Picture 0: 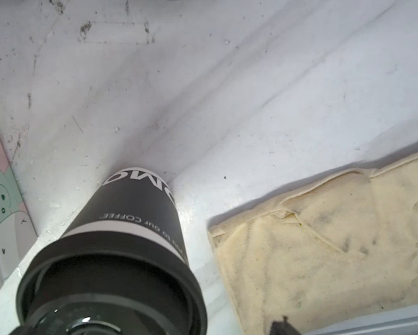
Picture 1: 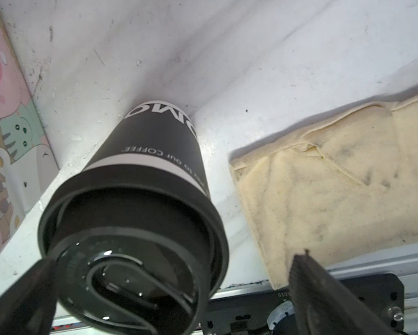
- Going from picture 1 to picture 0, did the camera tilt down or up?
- Up.
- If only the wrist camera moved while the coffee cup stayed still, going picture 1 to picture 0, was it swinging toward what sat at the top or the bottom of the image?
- The top.
